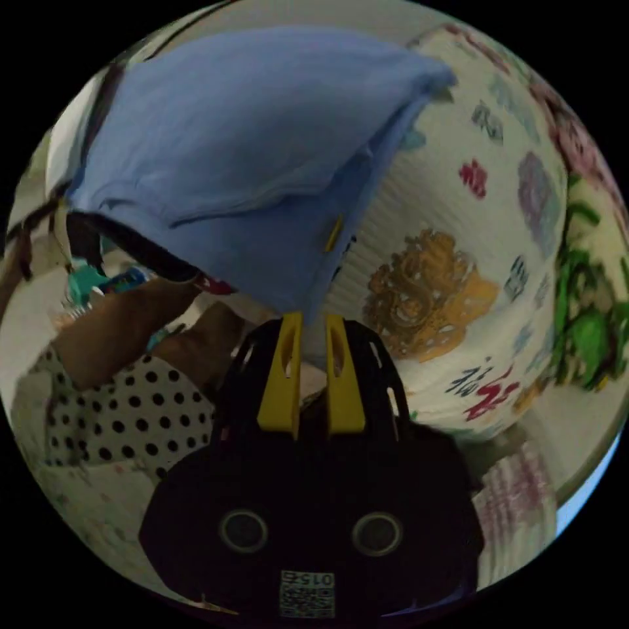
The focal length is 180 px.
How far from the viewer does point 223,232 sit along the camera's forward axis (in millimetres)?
191

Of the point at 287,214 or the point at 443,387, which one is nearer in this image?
the point at 287,214

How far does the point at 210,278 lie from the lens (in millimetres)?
232

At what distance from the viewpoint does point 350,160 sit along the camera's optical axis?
145 mm

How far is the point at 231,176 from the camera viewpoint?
157mm

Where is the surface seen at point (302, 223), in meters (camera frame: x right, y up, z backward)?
(-0.015, 0.103, -0.184)

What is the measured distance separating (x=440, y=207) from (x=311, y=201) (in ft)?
0.500

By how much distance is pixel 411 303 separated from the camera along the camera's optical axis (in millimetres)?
216

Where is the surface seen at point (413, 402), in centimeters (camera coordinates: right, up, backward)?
(19.5, -16.9, -31.4)

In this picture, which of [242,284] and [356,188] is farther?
[242,284]

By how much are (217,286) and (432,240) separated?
0.294 meters

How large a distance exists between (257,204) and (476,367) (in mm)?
436

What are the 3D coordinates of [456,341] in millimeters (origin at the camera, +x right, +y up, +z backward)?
(215, -36, -232)

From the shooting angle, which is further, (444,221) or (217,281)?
(217,281)

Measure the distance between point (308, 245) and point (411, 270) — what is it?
0.127 metres

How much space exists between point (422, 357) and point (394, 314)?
0.091 meters

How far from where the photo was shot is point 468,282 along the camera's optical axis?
194 mm

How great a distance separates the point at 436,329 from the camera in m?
0.219

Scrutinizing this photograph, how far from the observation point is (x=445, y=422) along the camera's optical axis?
0.347 meters

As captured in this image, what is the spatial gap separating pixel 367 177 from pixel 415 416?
43.3 cm

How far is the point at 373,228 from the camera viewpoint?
189 mm
